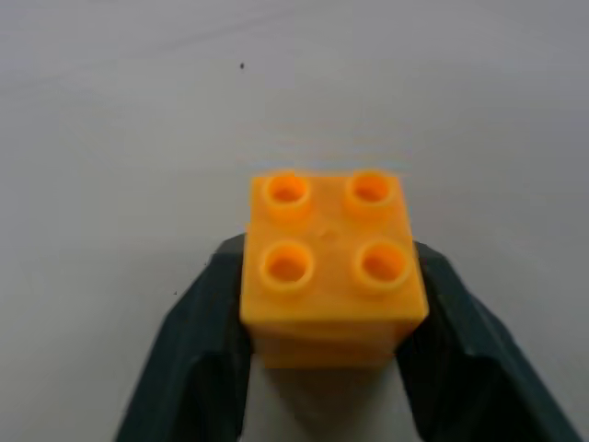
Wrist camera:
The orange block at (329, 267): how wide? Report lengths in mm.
33mm
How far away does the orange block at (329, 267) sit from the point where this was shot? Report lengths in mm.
68mm
